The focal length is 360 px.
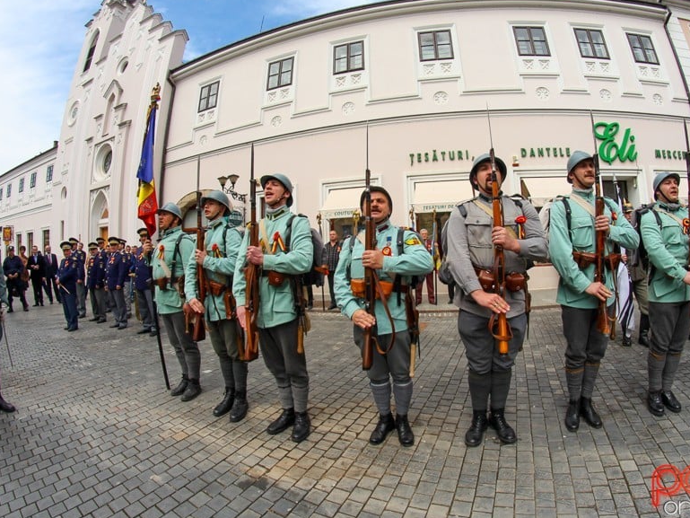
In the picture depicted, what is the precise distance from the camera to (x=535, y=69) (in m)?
12.3

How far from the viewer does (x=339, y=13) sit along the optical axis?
45.2 ft

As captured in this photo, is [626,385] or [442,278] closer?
[442,278]

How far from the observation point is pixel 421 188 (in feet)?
41.2

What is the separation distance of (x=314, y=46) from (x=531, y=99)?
8600mm

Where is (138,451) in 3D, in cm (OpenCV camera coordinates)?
(-176, 165, 328)

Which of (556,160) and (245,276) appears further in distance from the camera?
(556,160)

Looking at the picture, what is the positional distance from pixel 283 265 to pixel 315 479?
63.9 inches

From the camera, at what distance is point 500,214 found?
2.72 m

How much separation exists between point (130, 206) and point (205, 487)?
19.1m

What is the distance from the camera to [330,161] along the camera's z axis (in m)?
13.5

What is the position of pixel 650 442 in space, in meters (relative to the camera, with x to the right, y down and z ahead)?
(2.39, 1.43, 2.68)

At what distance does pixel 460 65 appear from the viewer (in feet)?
41.0

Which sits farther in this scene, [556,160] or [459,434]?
[556,160]

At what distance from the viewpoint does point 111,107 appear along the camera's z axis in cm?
2092

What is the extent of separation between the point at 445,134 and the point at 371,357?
37.7 ft

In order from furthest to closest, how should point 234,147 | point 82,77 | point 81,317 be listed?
1. point 82,77
2. point 234,147
3. point 81,317

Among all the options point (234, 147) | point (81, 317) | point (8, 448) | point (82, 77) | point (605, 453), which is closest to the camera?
point (605, 453)

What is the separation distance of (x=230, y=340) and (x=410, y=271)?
2097 millimetres

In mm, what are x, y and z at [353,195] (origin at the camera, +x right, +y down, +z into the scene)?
(380, -2362, 13153)

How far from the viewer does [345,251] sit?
10.3 feet

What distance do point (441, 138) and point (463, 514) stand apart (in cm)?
1219

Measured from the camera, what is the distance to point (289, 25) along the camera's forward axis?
1451 cm
